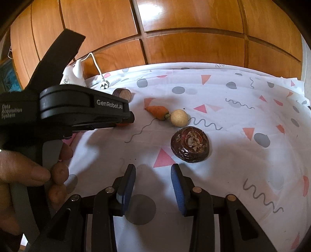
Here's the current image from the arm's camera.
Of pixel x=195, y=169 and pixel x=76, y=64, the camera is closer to pixel x=195, y=169.
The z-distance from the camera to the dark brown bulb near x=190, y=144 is 4.7 inches.
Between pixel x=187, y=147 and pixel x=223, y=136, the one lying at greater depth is pixel x=223, y=136.
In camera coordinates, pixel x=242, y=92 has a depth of 8.3 inches.
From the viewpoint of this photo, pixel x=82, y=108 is 2.5 inches away.
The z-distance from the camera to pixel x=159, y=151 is 5.7 inches.
